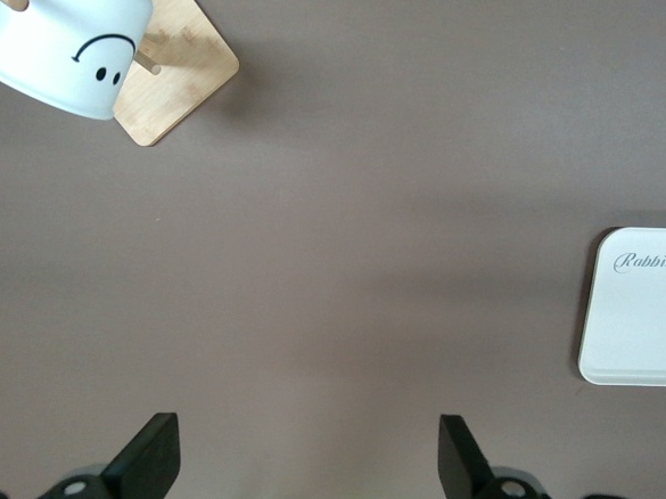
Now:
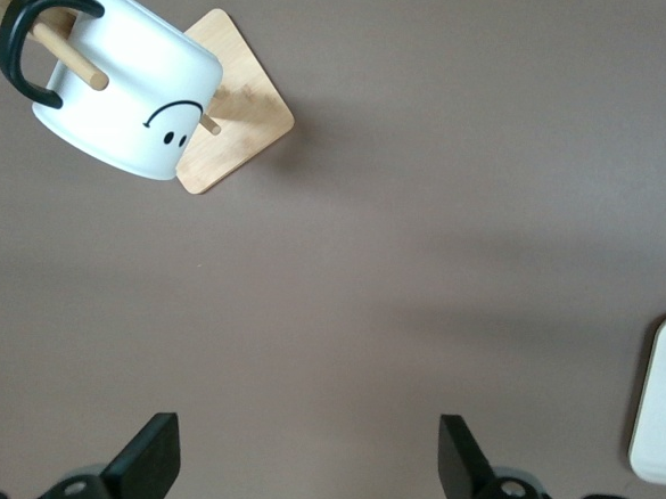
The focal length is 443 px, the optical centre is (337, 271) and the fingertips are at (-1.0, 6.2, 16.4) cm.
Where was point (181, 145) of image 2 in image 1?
[115, 83]
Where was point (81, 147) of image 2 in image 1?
[8, 82]
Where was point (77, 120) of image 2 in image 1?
[1, 53]
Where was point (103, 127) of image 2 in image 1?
[30, 60]
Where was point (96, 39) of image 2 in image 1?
out of view
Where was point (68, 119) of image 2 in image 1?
out of view
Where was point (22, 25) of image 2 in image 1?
out of view
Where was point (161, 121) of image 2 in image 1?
[90, 55]
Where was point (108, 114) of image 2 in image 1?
[34, 46]
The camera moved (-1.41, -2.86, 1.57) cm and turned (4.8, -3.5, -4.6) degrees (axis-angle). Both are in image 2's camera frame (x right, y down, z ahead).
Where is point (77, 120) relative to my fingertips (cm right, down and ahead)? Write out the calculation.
In image 1: (1, 53)
Lens distortion: small
Without the rotation = (1, 53) rotated by (-4.8, 3.5, 4.6) degrees = (69, 82)
Shift in y = 82 - 120 = -38 px
Pixels from centre = 82 - 271 = -189 px
Depth = (focal length * move down - pixels from centre * move ahead) / shift = (443 * (-2.86) - (-189) * 1.57) / (-38) = (-1266.98 - (-296.73)) / (-38) = -970.25 / (-38) = 25.5 cm
Right of the camera ~ -15.1 cm
Down from the camera ~ -8.8 cm
Offset = (right, down, depth) - fingertips = (-15.1, -8.8, 25.5) - (-1.0, 6.2, 16.4) = (-14.1, -15.0, 9.1) cm
Is that point where the fingertips would close? no
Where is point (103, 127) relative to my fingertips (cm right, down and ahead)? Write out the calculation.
In image 1: (30, 60)
Lens distortion: small
Without the rotation = (30, 60) rotated by (-4.8, 3.5, 4.6) degrees = (93, 90)
Shift in y = 90 - 127 = -37 px
Pixels from centre = 90 - 271 = -181 px
Depth = (focal length * move down - pixels from centre * move ahead) / shift = (443 * (-2.86) - (-181) * 1.57) / (-37) = (-1266.98 - (-284.17)) / (-37) = -982.81 / (-37) = 26.6 cm
Right of the camera ~ -14.2 cm
Down from the camera ~ -8.8 cm
Offset = (right, down, depth) - fingertips = (-14.2, -8.8, 26.6) - (-1.0, 6.2, 16.4) = (-13.2, -15.0, 10.2) cm
Is that point where the fingertips would close? no
